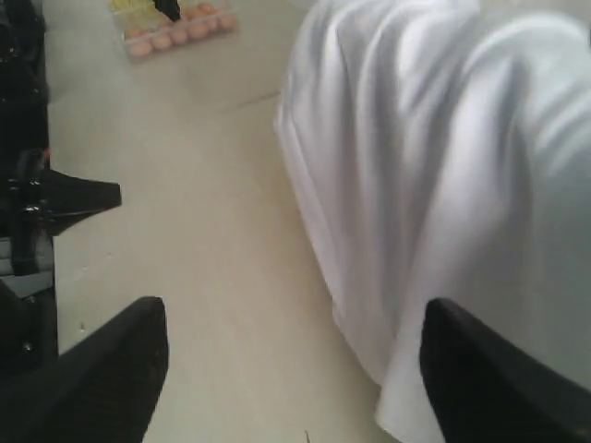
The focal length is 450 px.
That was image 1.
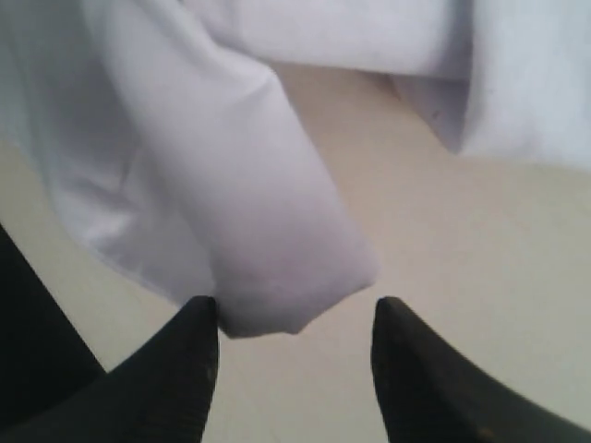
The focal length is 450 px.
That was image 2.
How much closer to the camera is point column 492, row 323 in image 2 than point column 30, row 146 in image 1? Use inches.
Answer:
31.9
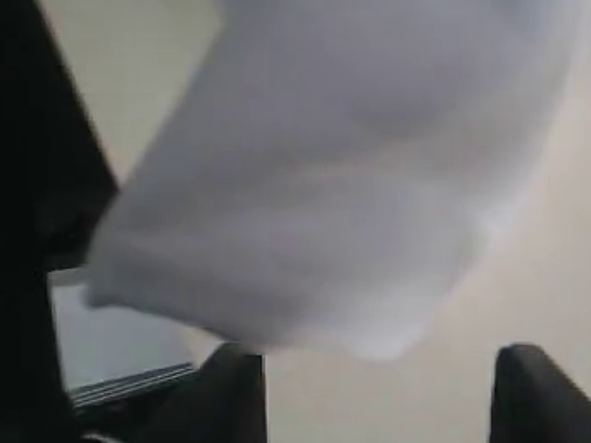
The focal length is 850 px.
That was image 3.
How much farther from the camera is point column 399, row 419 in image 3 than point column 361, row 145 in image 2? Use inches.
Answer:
1.5
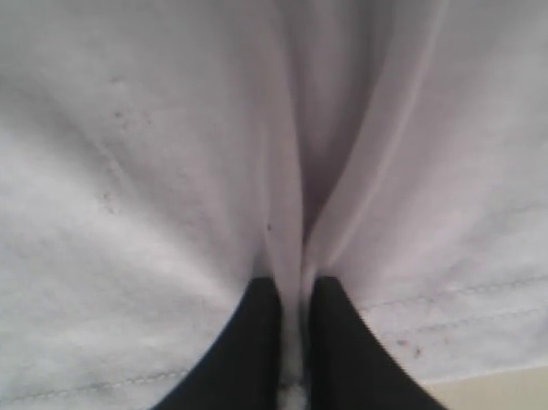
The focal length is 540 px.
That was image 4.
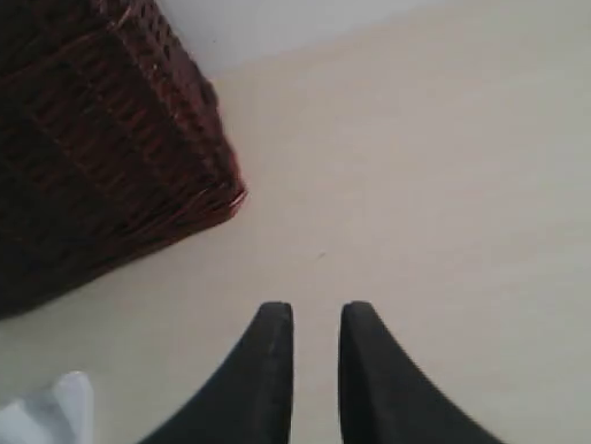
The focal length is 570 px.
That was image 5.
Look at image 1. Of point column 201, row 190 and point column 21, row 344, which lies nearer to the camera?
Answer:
point column 21, row 344
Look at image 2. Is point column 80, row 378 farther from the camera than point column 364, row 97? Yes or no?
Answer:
Yes
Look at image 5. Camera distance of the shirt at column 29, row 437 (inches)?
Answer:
17.7
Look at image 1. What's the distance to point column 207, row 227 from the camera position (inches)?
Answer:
25.7
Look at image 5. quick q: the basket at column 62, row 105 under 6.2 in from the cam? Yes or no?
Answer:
No
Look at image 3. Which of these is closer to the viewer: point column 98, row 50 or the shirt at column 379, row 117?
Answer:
shirt at column 379, row 117
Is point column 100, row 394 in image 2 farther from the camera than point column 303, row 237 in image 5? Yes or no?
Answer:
No
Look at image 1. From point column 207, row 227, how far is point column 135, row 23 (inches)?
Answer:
32.6
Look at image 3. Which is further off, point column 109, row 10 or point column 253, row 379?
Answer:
point column 109, row 10
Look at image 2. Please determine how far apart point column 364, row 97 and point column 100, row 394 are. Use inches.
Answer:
4.8
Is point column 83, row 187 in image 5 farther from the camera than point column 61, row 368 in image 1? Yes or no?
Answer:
Yes
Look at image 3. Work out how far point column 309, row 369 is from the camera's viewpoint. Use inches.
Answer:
8.1
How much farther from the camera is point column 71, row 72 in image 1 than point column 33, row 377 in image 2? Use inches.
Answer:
37.7
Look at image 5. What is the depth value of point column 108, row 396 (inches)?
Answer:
17.7
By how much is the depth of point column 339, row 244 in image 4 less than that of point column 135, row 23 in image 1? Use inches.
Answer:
43.6
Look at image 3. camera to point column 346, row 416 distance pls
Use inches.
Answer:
8.0
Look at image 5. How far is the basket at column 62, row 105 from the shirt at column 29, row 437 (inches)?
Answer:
9.9
